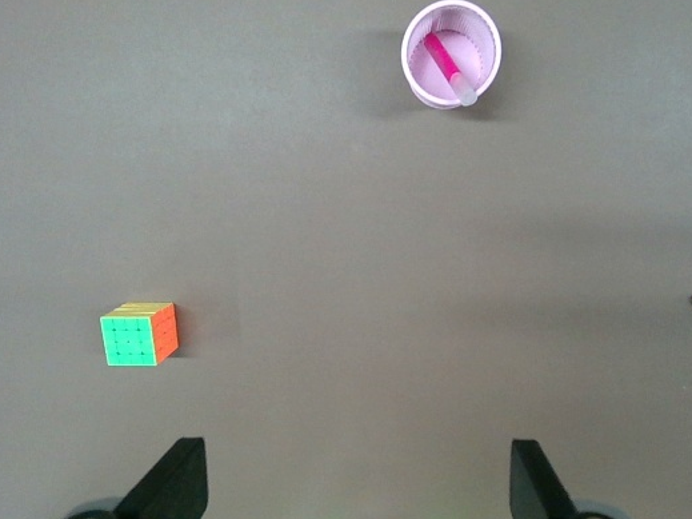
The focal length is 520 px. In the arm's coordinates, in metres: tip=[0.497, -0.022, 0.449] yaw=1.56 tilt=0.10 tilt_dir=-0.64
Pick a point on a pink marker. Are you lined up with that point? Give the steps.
Pink marker: at (458, 80)
Spot straight below the gripper: (407, 263)
Gap right in the image ≈ 0.053 m
Gap up in the image ≈ 0.184 m
Image right, in the arm's axes = (cos(yaw), sin(yaw)) = (cos(1.56), sin(1.56)) = (0.011, 1.000)
Image up, in the arm's axes = (-sin(yaw), cos(yaw)) = (-1.000, 0.011)
Move = gap right × image right + gap up × image up = 0.053 × (0.011, 1.000) + 0.184 × (-1.000, 0.011) = (-0.183, 0.055) m
Target = tip + move = (0.497, -0.022) + (-0.183, 0.055) = (0.314, 0.033) m
Length of the move = √((-0.183)² + 0.055²) = 0.191 m
Lined up (within 0.02 m)? 0.191 ≥ 0.02, so no
